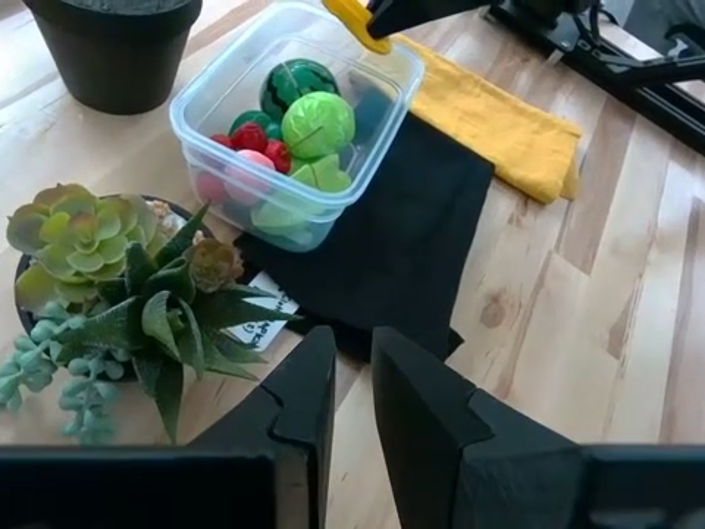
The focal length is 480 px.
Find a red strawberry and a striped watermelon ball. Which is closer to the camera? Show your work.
Red strawberry: at (276, 153), depth ≈ 31.4 cm
Striped watermelon ball: at (300, 78), depth ≈ 34.7 cm
Depths: 31.4 < 34.7
Closer: red strawberry
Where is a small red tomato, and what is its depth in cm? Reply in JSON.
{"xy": [250, 140], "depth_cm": 31.3}
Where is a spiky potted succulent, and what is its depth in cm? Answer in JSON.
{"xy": [135, 307], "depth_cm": 19.7}
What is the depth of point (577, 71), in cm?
58.9
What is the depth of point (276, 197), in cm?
27.4
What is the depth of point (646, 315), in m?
0.42
